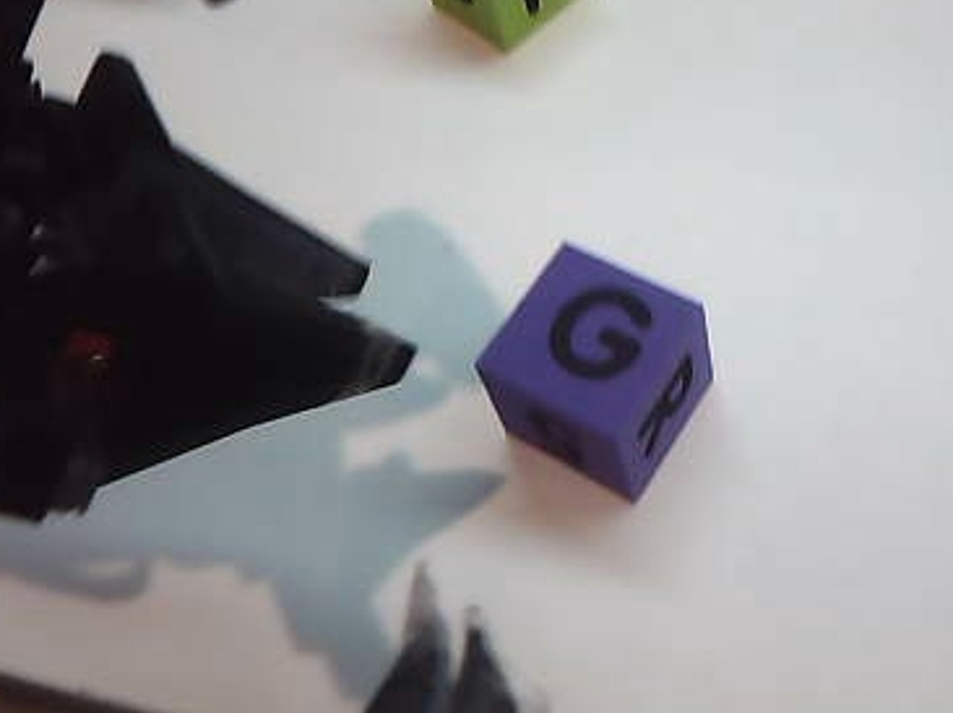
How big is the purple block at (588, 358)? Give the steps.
True size ≈ 6.5 cm
Opposite edges: (511, 316), (689, 414)
Size in pixels = √((689 − 511)² + (414 − 316)²) = 203 px
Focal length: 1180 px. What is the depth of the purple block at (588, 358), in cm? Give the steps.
Distance from the camera = focal length × true size / size in pixels = 1180 × 6.5 / 203 = 37.8 cm
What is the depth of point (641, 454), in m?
0.355
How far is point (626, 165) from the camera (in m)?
0.450
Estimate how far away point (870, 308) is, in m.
0.399
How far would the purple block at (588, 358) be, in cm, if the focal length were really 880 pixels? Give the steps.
Distance from the camera = focal length × true size / size in pixels = 880 × 6.5 / 203 = 28.2 cm
